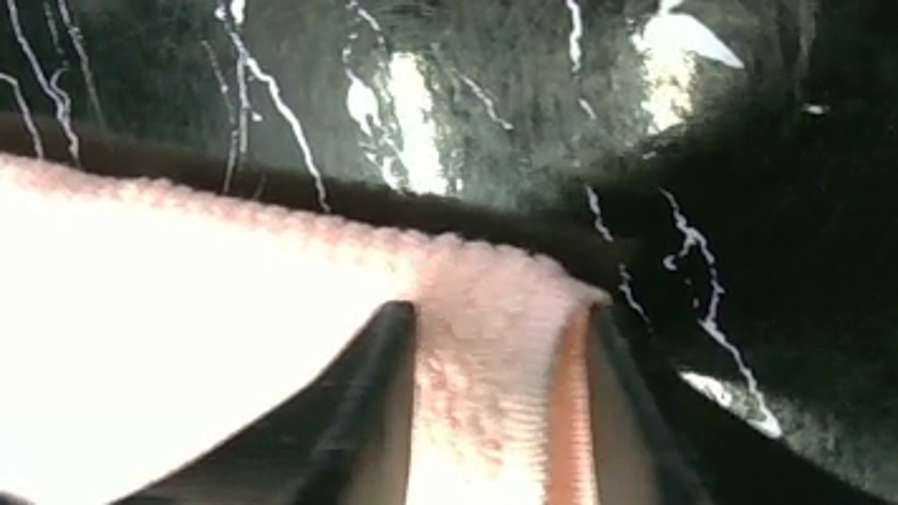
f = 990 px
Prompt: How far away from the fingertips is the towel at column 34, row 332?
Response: 11.7cm

